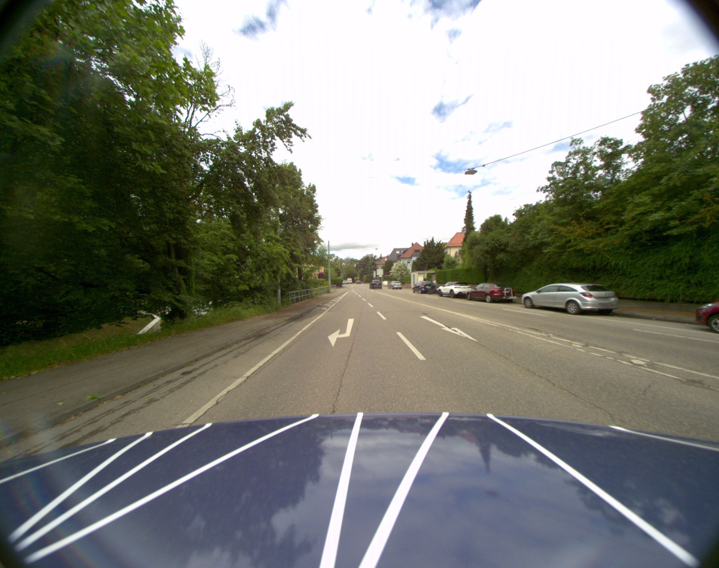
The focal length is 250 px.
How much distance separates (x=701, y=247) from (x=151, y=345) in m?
19.2

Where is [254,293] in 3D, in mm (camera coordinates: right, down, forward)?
(-5894, 377, 13990)

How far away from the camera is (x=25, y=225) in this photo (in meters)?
5.48

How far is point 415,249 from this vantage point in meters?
73.1

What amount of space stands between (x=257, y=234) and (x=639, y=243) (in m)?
16.2

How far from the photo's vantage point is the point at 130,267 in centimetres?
759

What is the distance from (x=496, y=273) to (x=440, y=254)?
28606 mm

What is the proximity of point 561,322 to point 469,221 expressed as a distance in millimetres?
24537

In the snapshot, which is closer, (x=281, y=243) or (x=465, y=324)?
(x=465, y=324)

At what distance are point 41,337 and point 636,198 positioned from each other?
109 ft

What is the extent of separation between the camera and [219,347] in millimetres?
6952

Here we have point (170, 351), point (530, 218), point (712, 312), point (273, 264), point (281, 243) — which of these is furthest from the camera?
point (530, 218)

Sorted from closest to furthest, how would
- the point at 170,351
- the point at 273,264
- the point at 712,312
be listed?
the point at 170,351, the point at 712,312, the point at 273,264

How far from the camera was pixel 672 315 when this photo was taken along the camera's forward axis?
10.1 meters

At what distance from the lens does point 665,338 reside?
689cm

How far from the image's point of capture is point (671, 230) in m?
11.4

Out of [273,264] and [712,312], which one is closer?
[712,312]

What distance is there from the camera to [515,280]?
770 inches

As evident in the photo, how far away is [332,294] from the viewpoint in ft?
107

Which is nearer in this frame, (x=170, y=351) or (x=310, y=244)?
(x=170, y=351)

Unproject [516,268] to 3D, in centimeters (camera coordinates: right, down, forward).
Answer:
(1193, -138, 1942)

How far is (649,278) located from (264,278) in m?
18.4

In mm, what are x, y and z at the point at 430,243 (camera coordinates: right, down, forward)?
(13986, -8747, 50686)
